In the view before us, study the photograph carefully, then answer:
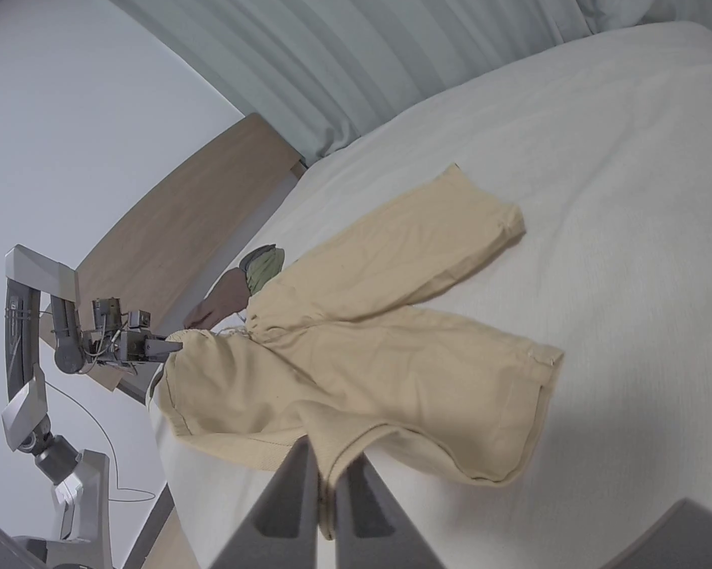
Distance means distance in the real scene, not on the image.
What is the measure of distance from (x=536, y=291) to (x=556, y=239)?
0.06 m

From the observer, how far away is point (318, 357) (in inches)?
11.24

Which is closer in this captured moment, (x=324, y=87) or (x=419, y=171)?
(x=419, y=171)

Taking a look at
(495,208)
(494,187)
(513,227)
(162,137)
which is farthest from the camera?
(162,137)

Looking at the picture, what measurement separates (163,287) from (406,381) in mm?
1056

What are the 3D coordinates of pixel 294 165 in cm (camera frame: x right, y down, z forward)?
(-34.2, -69.2, 141.8)

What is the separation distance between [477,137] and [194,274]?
1074 mm

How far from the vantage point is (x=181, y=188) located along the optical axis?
3.201ft

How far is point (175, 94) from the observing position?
100.0 cm

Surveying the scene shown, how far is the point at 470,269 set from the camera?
24.2 centimetres

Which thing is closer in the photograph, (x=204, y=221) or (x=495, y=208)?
(x=495, y=208)

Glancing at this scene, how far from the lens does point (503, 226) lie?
0.22 metres

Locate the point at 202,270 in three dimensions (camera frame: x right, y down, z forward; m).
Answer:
(-0.656, -0.066, 1.003)

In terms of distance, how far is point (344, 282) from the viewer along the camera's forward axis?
356 mm

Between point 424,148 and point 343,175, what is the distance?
34.3cm

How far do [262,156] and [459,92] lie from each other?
99.1cm

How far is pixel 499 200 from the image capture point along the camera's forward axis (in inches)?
10.92

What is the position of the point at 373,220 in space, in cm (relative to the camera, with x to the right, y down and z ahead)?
(2.9, -10.5, 43.1)

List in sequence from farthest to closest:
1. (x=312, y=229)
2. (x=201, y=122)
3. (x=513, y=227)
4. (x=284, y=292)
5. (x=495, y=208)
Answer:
1. (x=201, y=122)
2. (x=312, y=229)
3. (x=284, y=292)
4. (x=495, y=208)
5. (x=513, y=227)

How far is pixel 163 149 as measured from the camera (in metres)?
0.96

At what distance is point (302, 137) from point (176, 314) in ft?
3.59

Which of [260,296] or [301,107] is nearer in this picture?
[260,296]

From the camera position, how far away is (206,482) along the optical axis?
0.26m
